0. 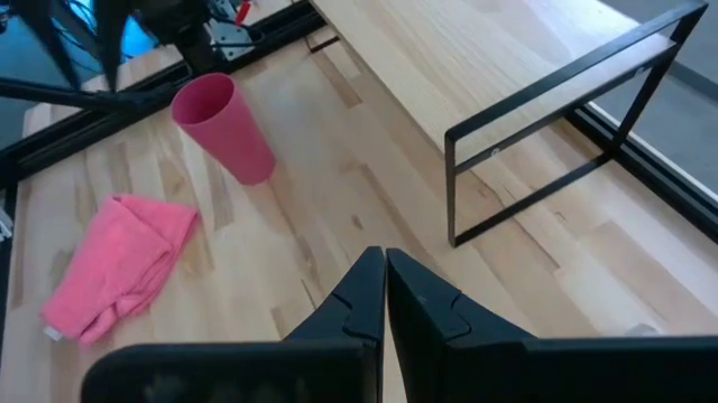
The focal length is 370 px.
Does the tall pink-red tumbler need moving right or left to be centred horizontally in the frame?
right
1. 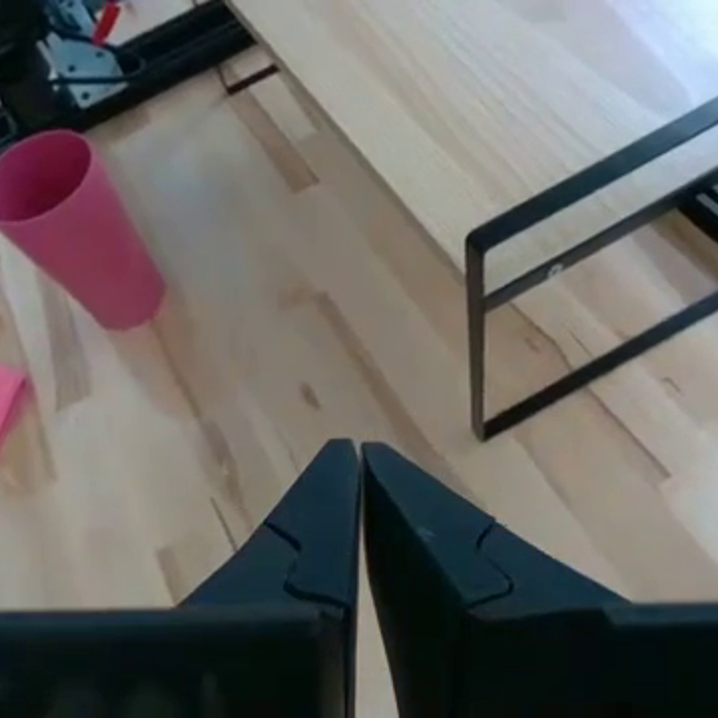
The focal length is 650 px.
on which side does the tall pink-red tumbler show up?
left
